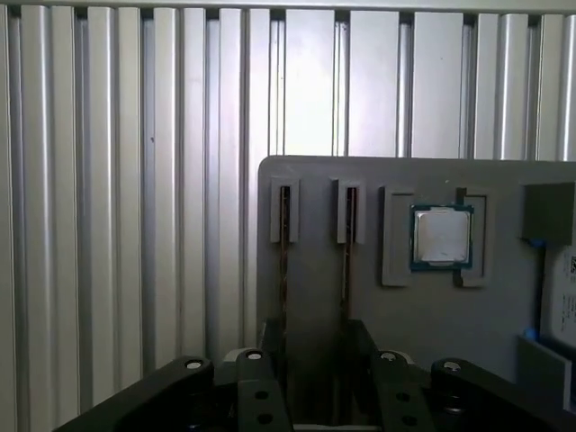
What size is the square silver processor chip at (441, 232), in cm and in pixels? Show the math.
Real size ≈ 3.3 cm
Opposite edges: (440, 265), (442, 207)
Size in the image = √((442 − 440)² + (265 − 207)²) = 58 px
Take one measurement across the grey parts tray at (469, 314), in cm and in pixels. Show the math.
Real size ≈ 17.1 cm
Opposite edges: (258, 270), (540, 275)
Size in the image = √((540 − 258)² + (275 − 270)²) = 282 px
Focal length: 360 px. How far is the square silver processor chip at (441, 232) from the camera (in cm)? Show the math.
Distance = focal length × real size ÷ size in the image = 360 × 3.3 ÷ 58 = 20.5 cm
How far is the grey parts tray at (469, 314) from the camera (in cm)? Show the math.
Distance = focal length × real size ÷ size in the image = 360 × 17.1 ÷ 282 = 21.8 cm
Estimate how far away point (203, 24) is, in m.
0.214
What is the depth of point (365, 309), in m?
0.214
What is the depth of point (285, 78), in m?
0.216
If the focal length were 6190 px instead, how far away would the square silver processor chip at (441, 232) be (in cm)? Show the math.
Distance = focal length × real size ÷ size in the image = 6190 × 3.3 ÷ 58 = 352.2 cm
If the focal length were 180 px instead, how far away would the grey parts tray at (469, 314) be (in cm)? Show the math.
Distance = focal length × real size ÷ size in the image = 180 × 17.1 ÷ 282 = 10.9 cm
